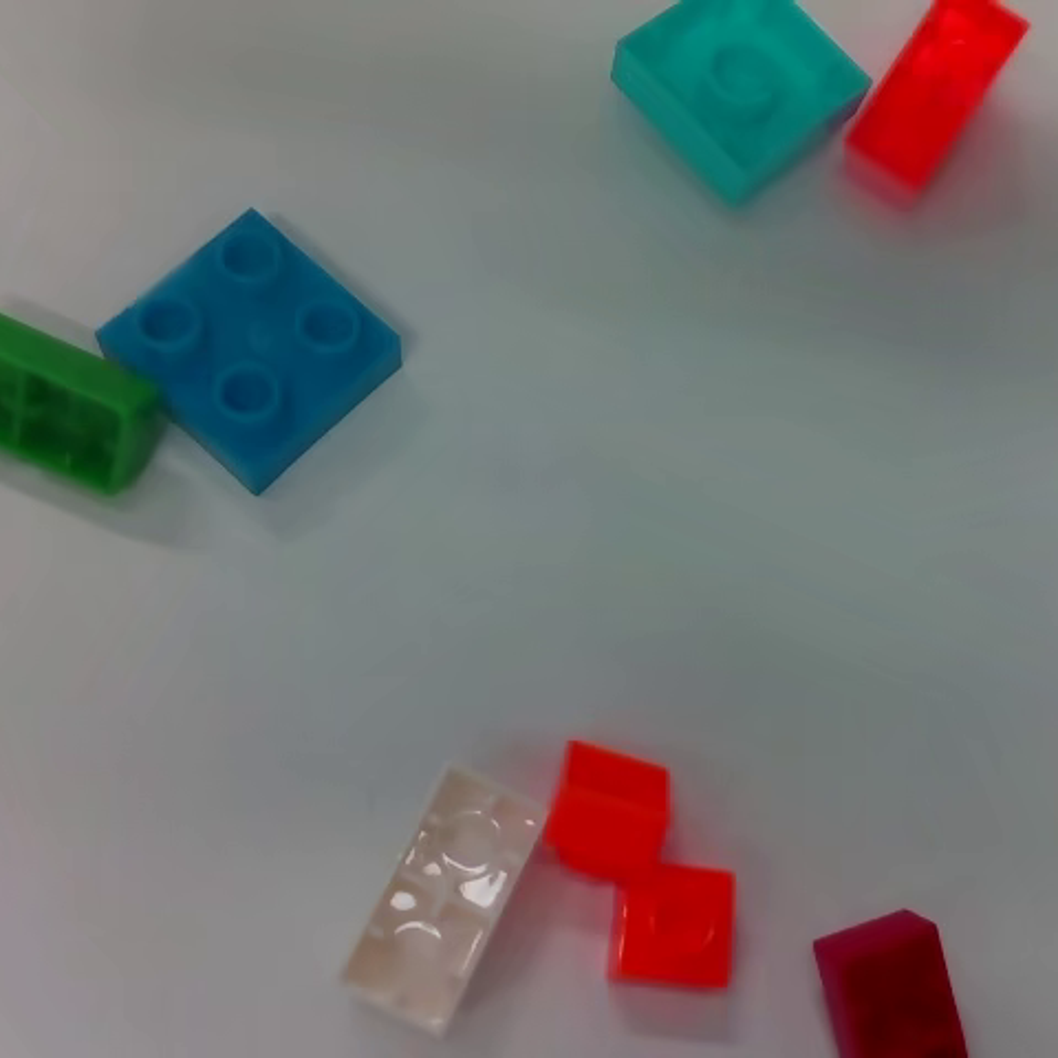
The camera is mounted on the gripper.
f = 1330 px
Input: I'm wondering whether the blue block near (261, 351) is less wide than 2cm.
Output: no
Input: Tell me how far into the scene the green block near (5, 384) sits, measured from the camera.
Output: 18.6cm
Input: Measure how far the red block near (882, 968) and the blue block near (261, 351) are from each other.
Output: 12.2cm
